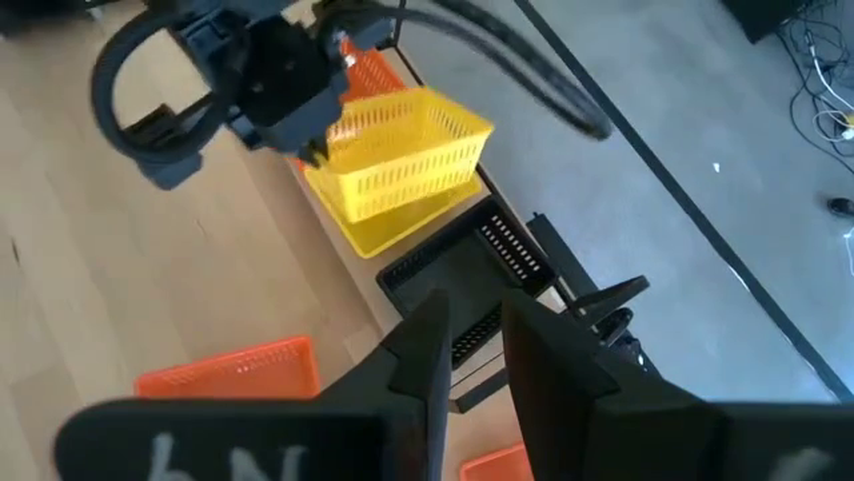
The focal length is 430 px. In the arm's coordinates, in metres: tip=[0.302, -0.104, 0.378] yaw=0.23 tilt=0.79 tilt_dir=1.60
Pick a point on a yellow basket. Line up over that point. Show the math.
Yellow basket: at (407, 139)
Where the gripper would land: (366, 398)
Error right in the picture ≈ 0.024 m
Error up in the picture ≈ 0.269 m
Picture right, in the arm's axes = (cos(yaw), sin(yaw)) = (cos(0.23), sin(0.23)) = (0.974, 0.228)
Picture up, in the arm's axes = (-sin(yaw), cos(yaw)) = (-0.228, 0.974)
Move = error right × picture right + error up × picture up = 0.024 × (0.974, 0.228) + 0.269 × (-0.228, 0.974) = (-0.038, 0.267) m
New position = tip + move = (0.302, -0.104) + (-0.038, 0.267) = (0.264, 0.163) m
Distance to move = √((-0.038)² + 0.267²) = 0.270 m
Already lined up (within 0.02 m)? 0.270 ≥ 0.02, so no
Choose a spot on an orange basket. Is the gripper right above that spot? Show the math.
Orange basket: at (268, 372)
Where the gripper would land: (366, 398)
Error right in the picture ≈ -0.101 m
Error up in the picture ≈ 0.023 m
Picture right, in the arm's axes = (cos(yaw), sin(yaw)) = (cos(0.23), sin(0.23)) = (0.974, 0.228)
Picture up, in the arm's axes = (-sin(yaw), cos(yaw)) = (-0.228, 0.974)
Move = error right × picture right + error up × picture up = -0.101 × (0.974, 0.228) + 0.023 × (-0.228, 0.974) = (-0.104, -0.001) m
New position = tip + move = (0.302, -0.104) + (-0.104, -0.001) = (0.198, -0.105) m
Distance to move = √((-0.104)² + (-0.001)²) = 0.104 m
Lined up (within 0.02 m)? 0.104 ≥ 0.02, so no
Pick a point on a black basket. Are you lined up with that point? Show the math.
Black basket: at (478, 258)
Where the gripper would land: (366, 398)
Error right in the picture ≈ 0.117 m
Error up in the picture ≈ 0.151 m
Picture right, in the arm's axes = (cos(yaw), sin(yaw)) = (cos(0.23), sin(0.23)) = (0.974, 0.228)
Picture up, in the arm's axes = (-sin(yaw), cos(yaw)) = (-0.228, 0.974)
Move = error right × picture right + error up × picture up = 0.117 × (0.974, 0.228) + 0.151 × (-0.228, 0.974) = (0.080, 0.174) m
New position = tip + move = (0.302, -0.104) + (0.080, 0.174) = (0.382, 0.070) m
Distance to move = √(0.080² + 0.174²) = 0.192 m
Lined up (within 0.02 m)? 0.192 ≥ 0.02, so no
